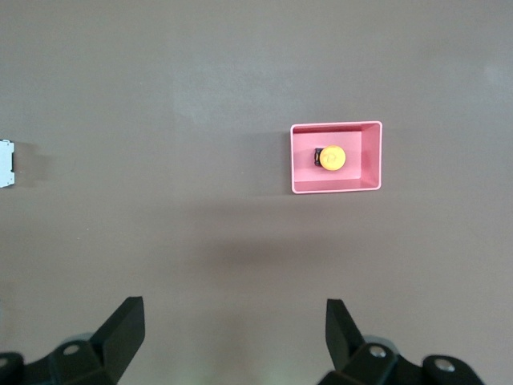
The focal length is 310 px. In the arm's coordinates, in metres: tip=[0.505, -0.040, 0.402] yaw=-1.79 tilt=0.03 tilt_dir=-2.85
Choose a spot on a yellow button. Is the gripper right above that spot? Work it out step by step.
Yellow button: pixel (332, 156)
Where the gripper would land: (247, 195)
Offset right in the picture ≈ 0.132 m
Offset up in the picture ≈ 0.071 m
Picture right, in the arm's axes = (cos(yaw), sin(yaw)) = (cos(-1.79), sin(-1.79)) = (-0.217, -0.976)
Picture up, in the arm's axes = (-sin(yaw), cos(yaw)) = (0.976, -0.217)
Move = offset right × picture right + offset up × picture up = 0.132 × (-0.217, -0.976) + 0.071 × (0.976, -0.217) = (0.041, -0.144) m
New position = tip + move = (0.505, -0.040) + (0.041, -0.144) = (0.546, -0.184) m
Length of the move = √(0.041² + (-0.144)²) = 0.150 m
Lined up (within 0.02 m)? 0.150 ≥ 0.02, so no
